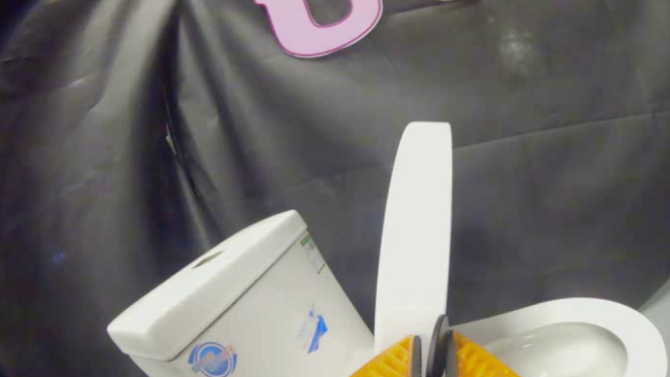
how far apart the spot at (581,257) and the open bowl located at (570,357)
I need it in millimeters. 372 millimeters.
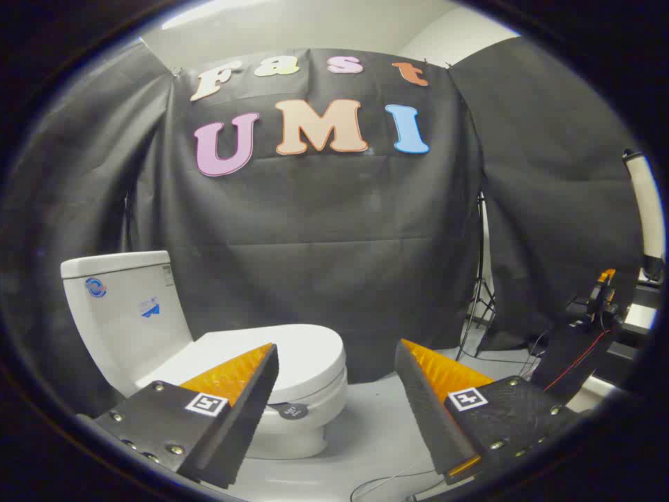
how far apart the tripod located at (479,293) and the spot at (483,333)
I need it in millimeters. 329 millimeters.
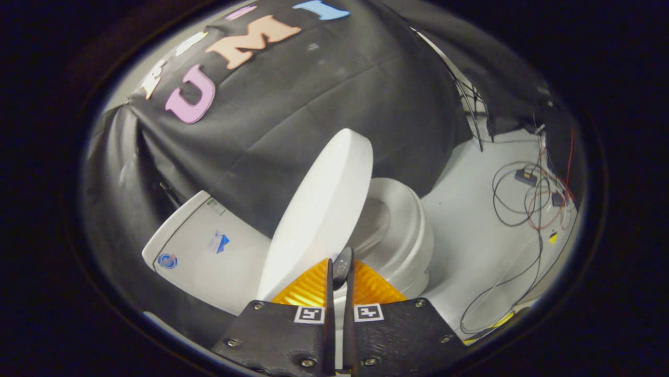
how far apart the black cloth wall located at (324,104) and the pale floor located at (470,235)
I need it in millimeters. 796 millimeters.
